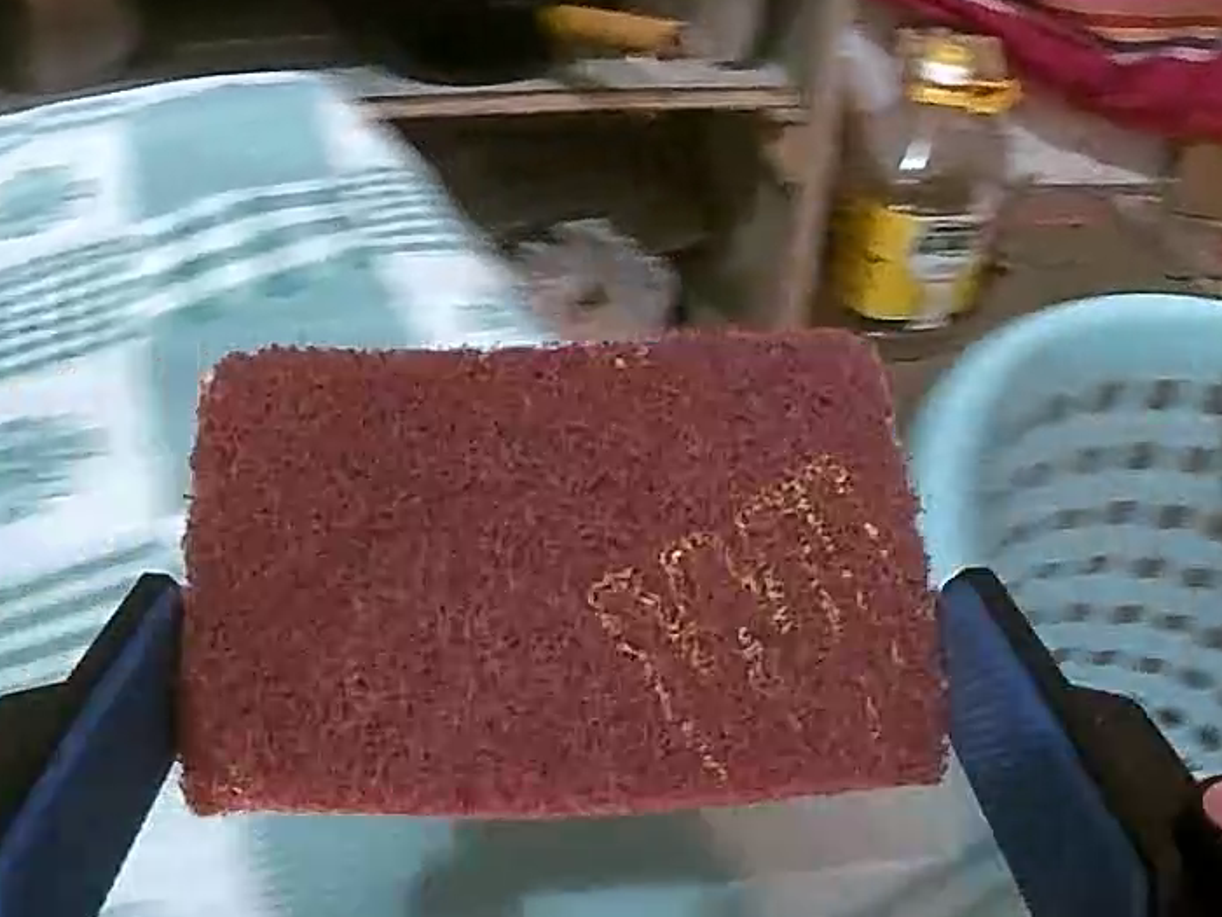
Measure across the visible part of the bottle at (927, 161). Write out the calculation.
Actual size ≈ 31.3 cm
Edges: (893, 327), (955, 34)
Size in the image = √((955 - 893)² + (327 - 34)²) = 299 px
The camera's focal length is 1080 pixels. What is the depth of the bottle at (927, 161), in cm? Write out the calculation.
Depth = focal length × actual size / size in the image = 1080 × 31.3 / 299 = 113.1 cm
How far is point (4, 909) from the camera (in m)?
0.06
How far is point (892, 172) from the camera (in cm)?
107.1
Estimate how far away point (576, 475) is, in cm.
11.4
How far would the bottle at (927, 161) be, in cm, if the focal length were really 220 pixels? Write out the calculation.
Depth = focal length × actual size / size in the image = 220 × 31.3 / 299 = 23.0 cm
